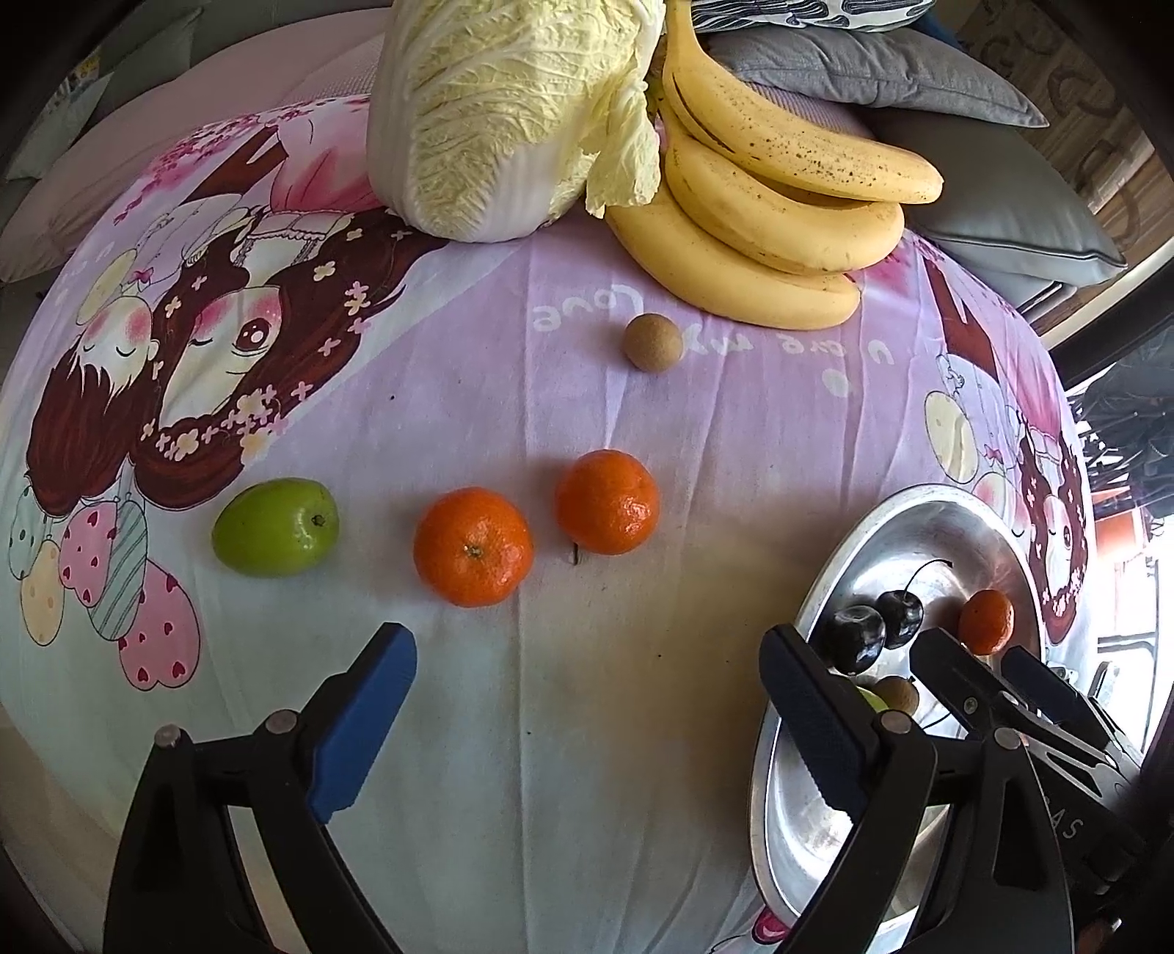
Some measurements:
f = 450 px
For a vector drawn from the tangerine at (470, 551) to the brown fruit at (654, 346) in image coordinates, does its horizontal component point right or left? Right
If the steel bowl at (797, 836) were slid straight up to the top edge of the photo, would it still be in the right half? Yes
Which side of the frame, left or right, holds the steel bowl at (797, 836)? Right
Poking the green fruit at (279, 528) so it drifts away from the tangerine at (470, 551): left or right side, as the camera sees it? Right
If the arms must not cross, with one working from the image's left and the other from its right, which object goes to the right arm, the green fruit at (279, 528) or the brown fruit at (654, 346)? The brown fruit
